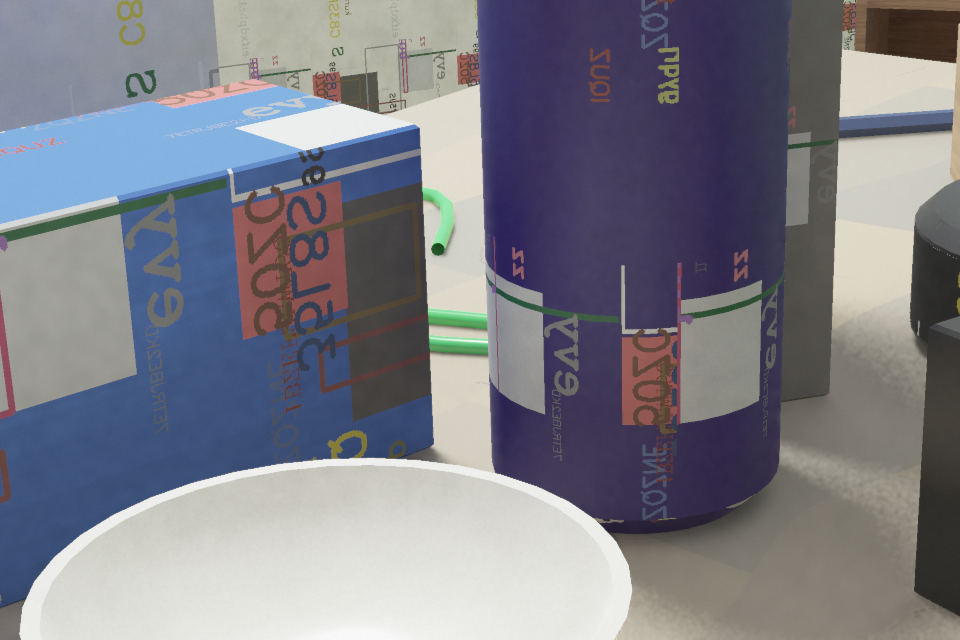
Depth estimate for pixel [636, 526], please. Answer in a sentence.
It's 37.5 cm away.

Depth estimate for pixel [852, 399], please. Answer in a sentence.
It's 43.9 cm away.

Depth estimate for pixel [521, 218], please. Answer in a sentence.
It's 36.0 cm away.

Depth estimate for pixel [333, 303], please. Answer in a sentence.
It's 39.2 cm away.

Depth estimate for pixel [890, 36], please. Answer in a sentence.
It's 210.4 cm away.

